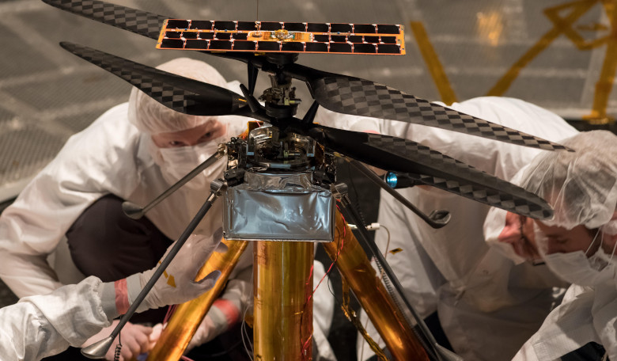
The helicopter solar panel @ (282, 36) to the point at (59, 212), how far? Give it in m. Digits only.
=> 1.11
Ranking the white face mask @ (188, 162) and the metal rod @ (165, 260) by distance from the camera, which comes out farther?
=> white face mask
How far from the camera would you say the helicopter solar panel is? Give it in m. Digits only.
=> 1.63
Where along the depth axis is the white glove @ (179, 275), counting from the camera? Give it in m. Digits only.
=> 1.97
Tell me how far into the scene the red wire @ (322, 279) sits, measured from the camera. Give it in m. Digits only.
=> 2.08
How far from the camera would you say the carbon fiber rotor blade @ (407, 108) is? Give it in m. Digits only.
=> 1.59
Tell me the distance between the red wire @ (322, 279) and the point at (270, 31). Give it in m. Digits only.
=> 0.63
